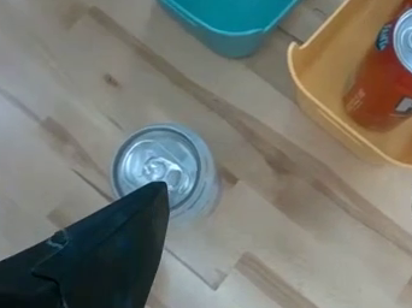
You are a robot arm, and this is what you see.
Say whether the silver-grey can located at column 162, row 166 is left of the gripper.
Yes
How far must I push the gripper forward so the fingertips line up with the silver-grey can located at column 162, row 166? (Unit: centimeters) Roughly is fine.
Looks like 12 centimeters.
